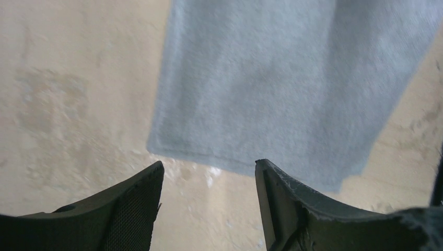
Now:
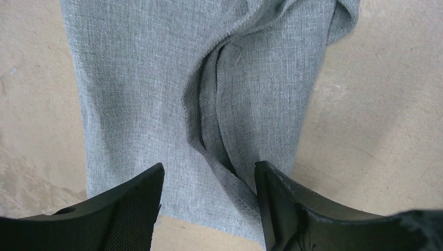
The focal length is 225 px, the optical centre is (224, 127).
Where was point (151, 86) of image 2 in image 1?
[214, 34]
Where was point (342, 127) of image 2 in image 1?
[347, 41]
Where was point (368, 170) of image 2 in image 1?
[374, 72]
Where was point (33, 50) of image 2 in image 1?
[127, 27]
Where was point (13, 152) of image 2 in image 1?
[93, 122]
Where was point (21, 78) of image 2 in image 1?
[113, 50]
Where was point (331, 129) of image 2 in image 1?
[339, 45]
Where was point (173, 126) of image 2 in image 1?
[230, 64]
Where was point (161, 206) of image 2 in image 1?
[222, 147]
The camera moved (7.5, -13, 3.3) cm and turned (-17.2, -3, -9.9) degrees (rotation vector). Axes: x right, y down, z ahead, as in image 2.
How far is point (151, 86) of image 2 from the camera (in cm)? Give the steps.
Same point in image 1: (214, 34)
Lens distortion: small
Corrected for the turn = (214, 34) rotated by (17.2, 3, 9.9) degrees = (251, -59)
Disparity in y = -59 - 86 = -145 px
Pixels from centre = -59 - 127 = -186 px
Depth = (focal length × move down - pixels from centre × move ahead) / disparity = (225 × (-13) - (-186) × 3.3) / (-145) = (-2925 - (-613.8)) / (-145) = -2311.2 / (-145) = 15.9 cm
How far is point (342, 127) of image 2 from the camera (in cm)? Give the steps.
Same point in image 1: (347, 41)
Lens distortion: small
Corrected for the turn = (347, 41) rotated by (17.2, 3, 9.9) degrees = (408, -23)
Disparity in y = -23 - 127 = -150 px
Pixels from centre = -23 - 127 = -150 px
Depth = (focal length × move down - pixels from centre × move ahead) / disparity = (225 × (-13) - (-150) × 3.3) / (-150) = (-2925 - (-495)) / (-150) = -2430 / (-150) = 16.2 cm
